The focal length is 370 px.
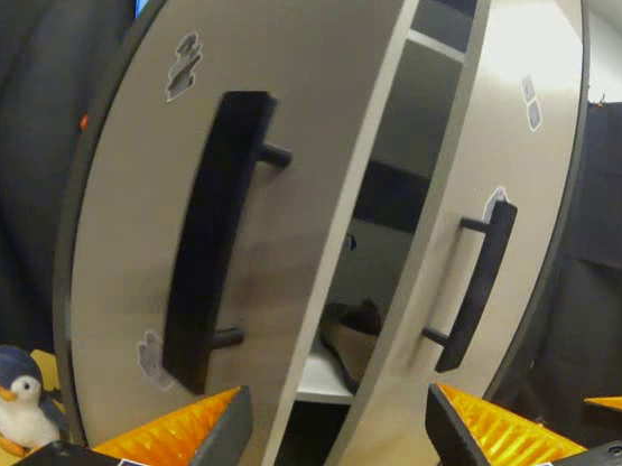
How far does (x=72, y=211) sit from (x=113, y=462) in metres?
0.288

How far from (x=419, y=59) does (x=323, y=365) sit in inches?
16.52

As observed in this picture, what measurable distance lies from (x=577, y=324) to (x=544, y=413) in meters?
0.307

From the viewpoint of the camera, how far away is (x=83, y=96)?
596 mm

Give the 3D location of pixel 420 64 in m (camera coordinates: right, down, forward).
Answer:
(0.121, -0.223, 0.358)

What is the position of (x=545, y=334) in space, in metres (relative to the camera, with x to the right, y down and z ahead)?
(0.602, 0.303, 0.752)

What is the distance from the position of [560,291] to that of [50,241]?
1.203 meters

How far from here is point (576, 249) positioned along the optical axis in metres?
0.714

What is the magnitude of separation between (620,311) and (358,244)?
2.542 ft

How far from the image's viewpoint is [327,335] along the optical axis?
1.375ft

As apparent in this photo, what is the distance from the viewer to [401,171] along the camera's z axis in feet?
1.856

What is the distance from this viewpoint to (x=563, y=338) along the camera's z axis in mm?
725

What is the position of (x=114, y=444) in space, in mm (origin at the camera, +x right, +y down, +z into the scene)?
(-64, 73, 81)

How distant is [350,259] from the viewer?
581 mm

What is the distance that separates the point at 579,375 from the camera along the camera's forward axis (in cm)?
69.4

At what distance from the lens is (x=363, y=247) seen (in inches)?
22.87

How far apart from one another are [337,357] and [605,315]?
788mm

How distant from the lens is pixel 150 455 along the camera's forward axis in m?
0.080
